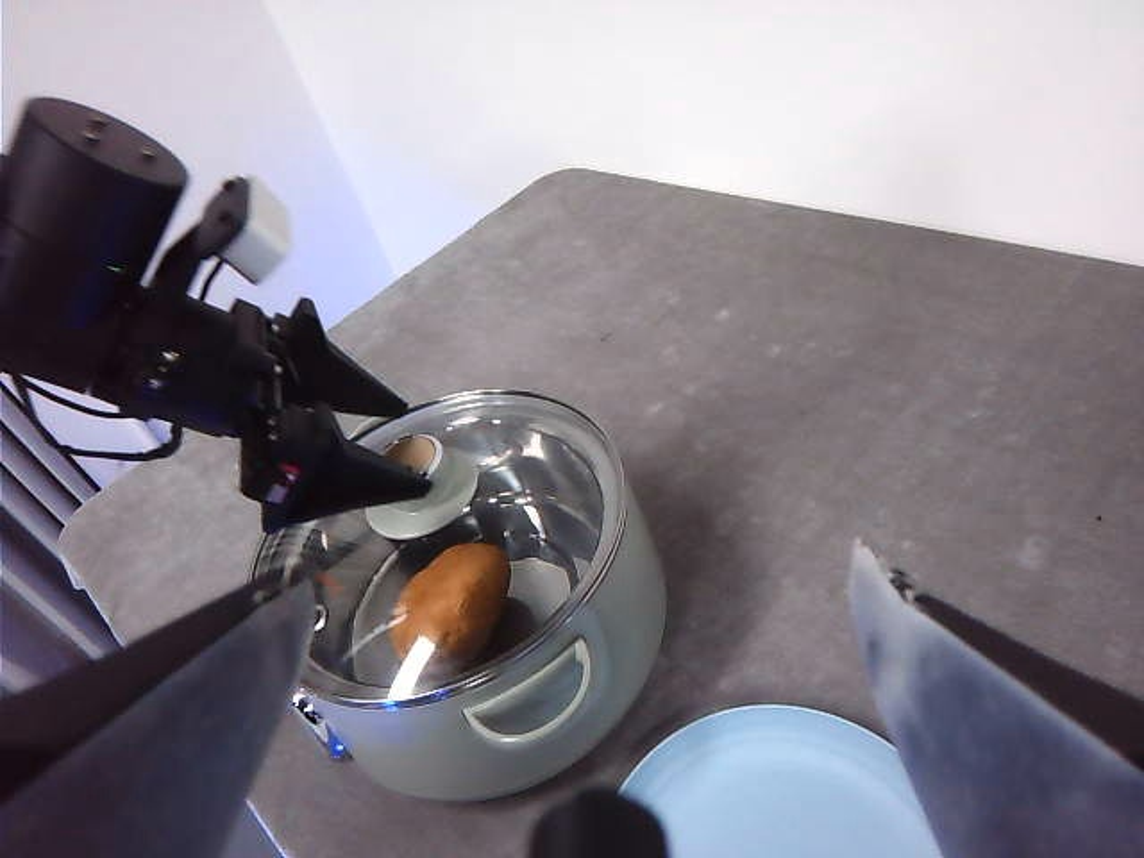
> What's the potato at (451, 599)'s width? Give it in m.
0.064
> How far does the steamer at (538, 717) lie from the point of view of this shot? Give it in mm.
435
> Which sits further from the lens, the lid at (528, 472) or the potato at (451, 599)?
lid
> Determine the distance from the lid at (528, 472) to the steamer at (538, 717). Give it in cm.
19.1
